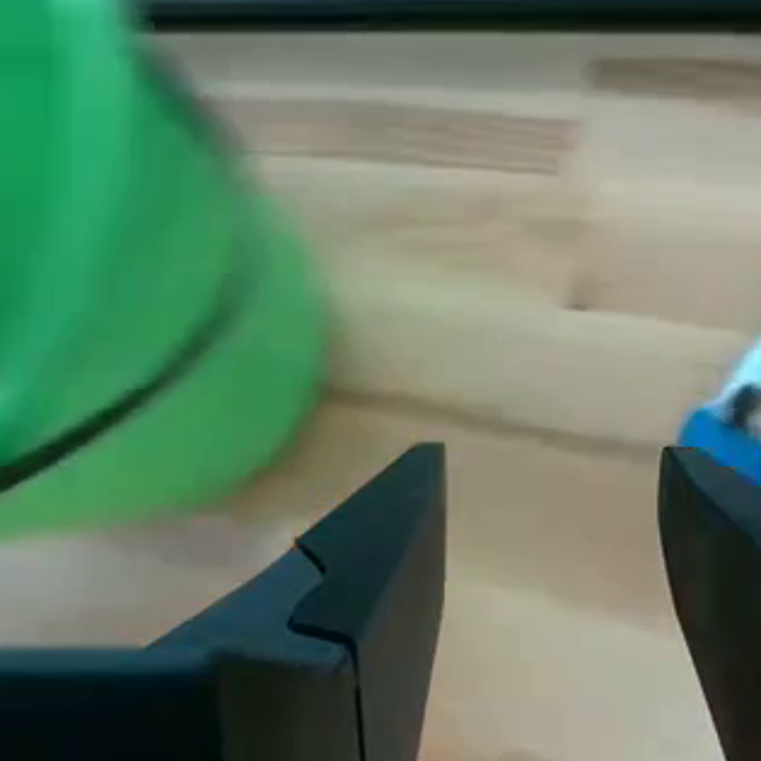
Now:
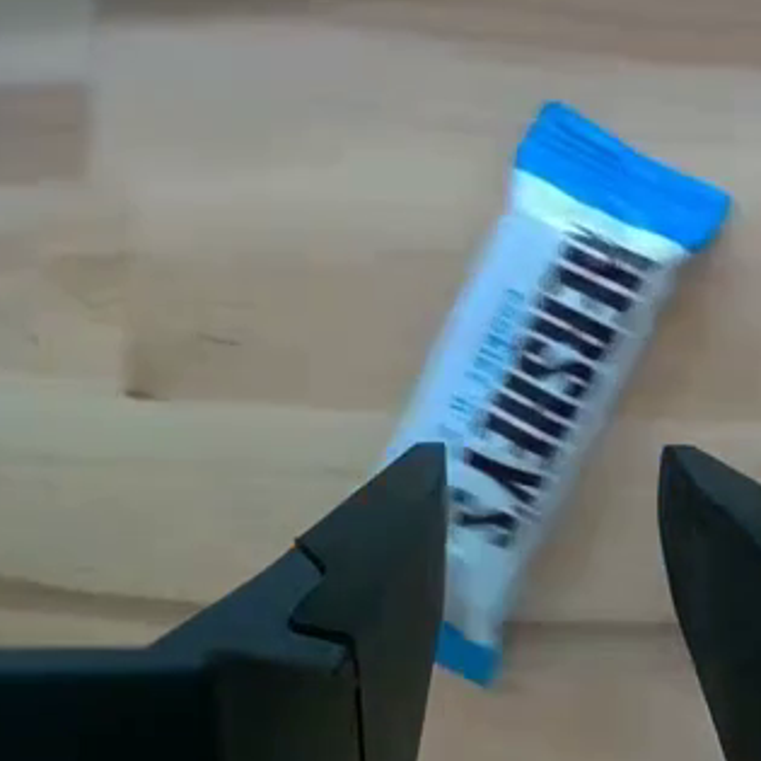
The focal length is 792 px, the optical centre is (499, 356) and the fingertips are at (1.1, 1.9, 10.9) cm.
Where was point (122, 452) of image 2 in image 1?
[556, 340]
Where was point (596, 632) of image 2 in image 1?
out of view
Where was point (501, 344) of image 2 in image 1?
out of view
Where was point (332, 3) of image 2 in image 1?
[747, 101]
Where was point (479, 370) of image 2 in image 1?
out of view
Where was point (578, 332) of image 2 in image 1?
out of view
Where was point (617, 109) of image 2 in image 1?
out of view
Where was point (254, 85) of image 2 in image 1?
[686, 138]
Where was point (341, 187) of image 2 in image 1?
[732, 201]
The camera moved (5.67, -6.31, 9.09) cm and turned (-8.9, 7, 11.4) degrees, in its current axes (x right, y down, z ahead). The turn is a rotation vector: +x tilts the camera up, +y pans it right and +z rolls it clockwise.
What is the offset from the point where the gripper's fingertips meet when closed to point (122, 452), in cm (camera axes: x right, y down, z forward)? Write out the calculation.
Same point in image 1: (556, 340)
Lens distortion: small
Without the rotation = (556, 340) rotated by (8.9, -7, -11.4) degrees = (443, 215)
Parallax in x = 443 - 122 = 321 px
Pixels from centre = 443 - 499 = -56 px
Depth = (focal length * move right - pixels from centre * move ahead) / parallax = (792 * 5.67 - (-56) * 9.09) / 321 = (4490.64 - (-509.04)) / 321 = 4999.68 / 321 = 15.6 cm
Right of the camera = (x - centre x) * depth / focal length = (122 - 499) * 15.6 / 792 = -7.4 cm
Down from the camera = (y - centre y) * depth / focal length = (452 - 356) * 15.6 / 792 = 1.9 cm
From the fingertips = (right, down, depth) - fingertips = (-7.4, 1.9, 15.6) - (1.1, 1.9, 10.9) = (-8.5, 0.0, 4.7) cm
Between the fingers? no
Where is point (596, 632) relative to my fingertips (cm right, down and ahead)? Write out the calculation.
Same point in image 1: out of view, so can't triangulate
Estimated depth: about 13.1 cm
Right of the camera = (x - centre x) * depth / focal length = (596 - 499) * 13.1 / 792 = 1.6 cm
Down from the camera = (y - centre y) * depth / focal length = (632 - 356) * 13.1 / 792 = 4.6 cm
From the fingertips = (right, down, depth) - fingertips = (1.6, 4.6, 13.1) - (1.1, 1.9, 10.9) = (0.5, 2.7, 2.2) cm
Between the fingers? no
